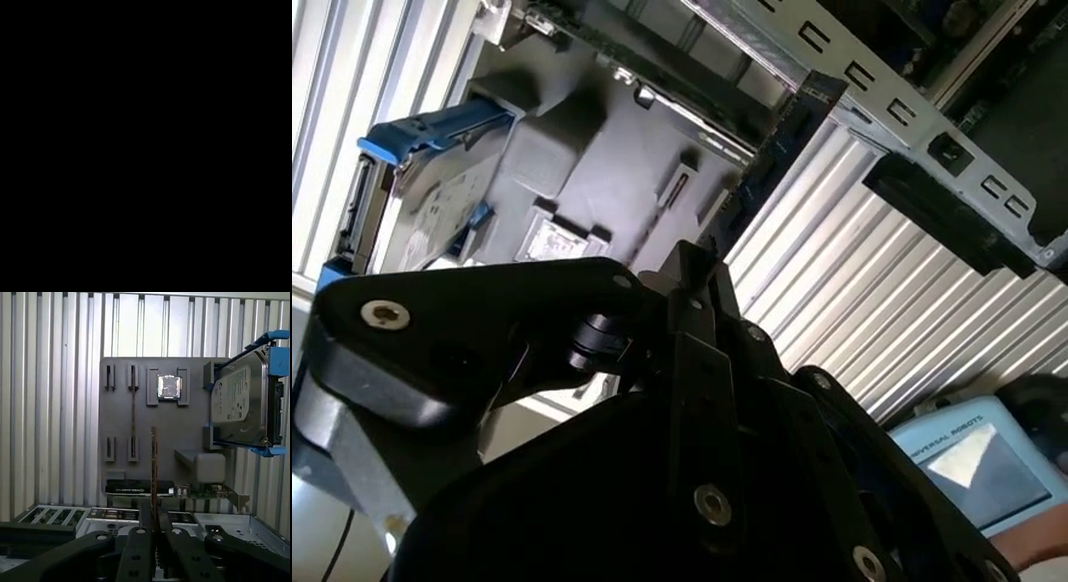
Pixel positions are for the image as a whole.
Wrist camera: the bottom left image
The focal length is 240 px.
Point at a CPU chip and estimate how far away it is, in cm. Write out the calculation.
Location: (169, 387)
Endpoints: (169, 399), (170, 374)
Size in pixels = √((170 − 169)² + (399 − 374)²) = 25 px
Actual size ≈ 3.6 cm
Depth = focal length × actual size / size in pixels = 240 × 3.6 / 25 = 34.6 cm
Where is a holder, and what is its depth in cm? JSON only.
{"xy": [124, 422], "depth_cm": 36.7}
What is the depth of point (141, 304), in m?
0.365
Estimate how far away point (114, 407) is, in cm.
36.6
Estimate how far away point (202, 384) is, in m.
0.363
